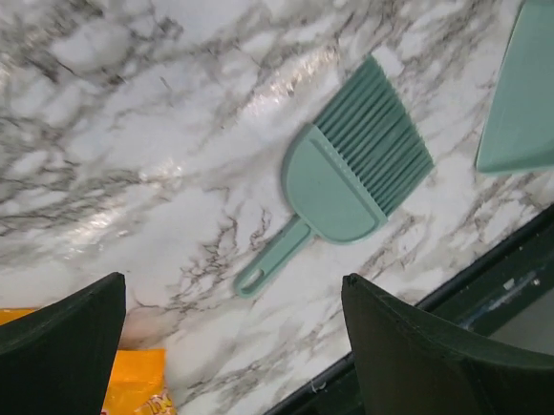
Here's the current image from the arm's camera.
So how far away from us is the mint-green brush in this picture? 0.291 metres
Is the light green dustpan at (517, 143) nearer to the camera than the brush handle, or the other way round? The brush handle
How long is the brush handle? 0.081 metres
